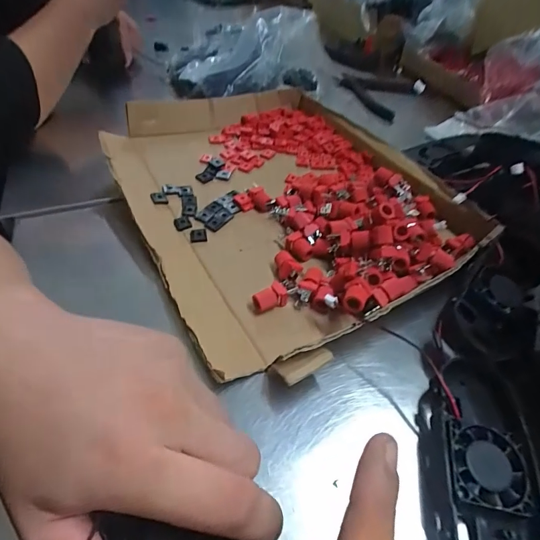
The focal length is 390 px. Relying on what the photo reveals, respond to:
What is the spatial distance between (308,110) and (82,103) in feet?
1.274

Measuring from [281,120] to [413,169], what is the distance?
6.64 inches

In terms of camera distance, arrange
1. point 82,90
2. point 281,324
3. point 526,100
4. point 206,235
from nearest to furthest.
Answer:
1. point 281,324
2. point 206,235
3. point 526,100
4. point 82,90

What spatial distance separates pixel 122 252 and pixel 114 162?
0.091 meters

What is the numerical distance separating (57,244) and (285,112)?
0.296m

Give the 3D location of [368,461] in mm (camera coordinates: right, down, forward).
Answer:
(33, 65, 132)

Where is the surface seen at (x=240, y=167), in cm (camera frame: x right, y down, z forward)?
(-3.1, -11.0, 42.2)

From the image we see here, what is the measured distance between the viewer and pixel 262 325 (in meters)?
0.286

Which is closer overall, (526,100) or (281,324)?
(281,324)

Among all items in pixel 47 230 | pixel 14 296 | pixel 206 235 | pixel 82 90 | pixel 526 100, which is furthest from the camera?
pixel 82 90

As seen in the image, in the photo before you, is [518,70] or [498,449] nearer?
[498,449]

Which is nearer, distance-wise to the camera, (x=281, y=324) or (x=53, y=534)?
(x=53, y=534)

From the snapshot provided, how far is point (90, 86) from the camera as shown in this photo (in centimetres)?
60.9

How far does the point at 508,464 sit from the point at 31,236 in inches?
16.37

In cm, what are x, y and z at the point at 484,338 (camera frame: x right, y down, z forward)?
(13.7, 4.3, 25.0)

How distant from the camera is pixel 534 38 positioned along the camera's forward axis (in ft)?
1.351

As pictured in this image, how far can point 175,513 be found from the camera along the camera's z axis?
0.474ft

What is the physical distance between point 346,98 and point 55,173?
444 millimetres

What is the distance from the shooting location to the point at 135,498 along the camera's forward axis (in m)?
0.146

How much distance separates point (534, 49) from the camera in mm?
421

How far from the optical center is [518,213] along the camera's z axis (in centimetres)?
31.1

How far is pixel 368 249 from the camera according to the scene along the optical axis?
29.5 centimetres

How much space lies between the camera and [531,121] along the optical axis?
0.434m
